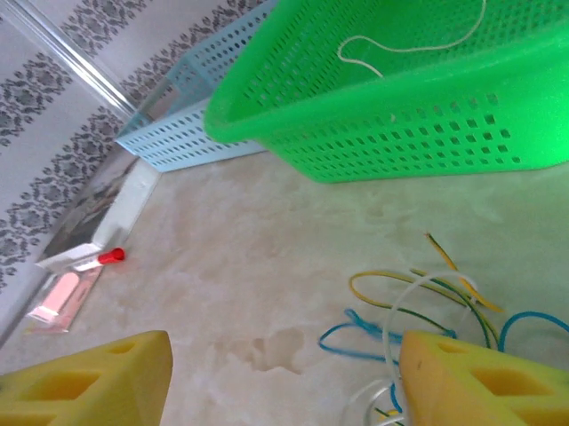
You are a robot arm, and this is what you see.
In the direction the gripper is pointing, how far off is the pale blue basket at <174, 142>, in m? About 0.360 meters, forward only.
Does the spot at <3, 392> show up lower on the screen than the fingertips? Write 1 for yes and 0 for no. 1.
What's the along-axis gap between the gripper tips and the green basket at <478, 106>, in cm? Around 8.3 centimeters to go.
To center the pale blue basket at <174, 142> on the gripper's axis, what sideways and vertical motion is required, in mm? Shift 135 millimeters to the left and 32 millimeters down.
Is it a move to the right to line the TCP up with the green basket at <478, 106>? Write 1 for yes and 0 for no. 1
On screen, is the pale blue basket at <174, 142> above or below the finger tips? The pale blue basket at <174, 142> appears above the finger tips in the photo.
